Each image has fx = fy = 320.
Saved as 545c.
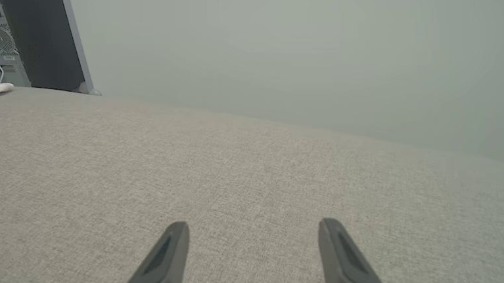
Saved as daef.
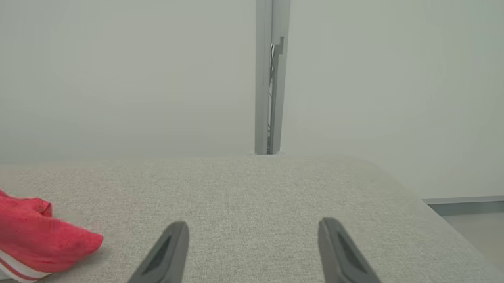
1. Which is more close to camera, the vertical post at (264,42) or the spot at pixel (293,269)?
the spot at pixel (293,269)
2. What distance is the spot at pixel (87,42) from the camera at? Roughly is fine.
27 in
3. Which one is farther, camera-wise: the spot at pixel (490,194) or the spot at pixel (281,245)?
the spot at pixel (490,194)
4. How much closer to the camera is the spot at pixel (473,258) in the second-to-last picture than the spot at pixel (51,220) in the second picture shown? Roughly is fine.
2 in
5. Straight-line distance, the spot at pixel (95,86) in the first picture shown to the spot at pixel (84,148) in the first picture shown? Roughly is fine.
26 in
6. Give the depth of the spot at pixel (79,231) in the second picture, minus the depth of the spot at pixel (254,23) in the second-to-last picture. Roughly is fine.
-16 in
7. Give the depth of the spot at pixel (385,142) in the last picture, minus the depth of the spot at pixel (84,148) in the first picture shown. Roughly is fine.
23 in
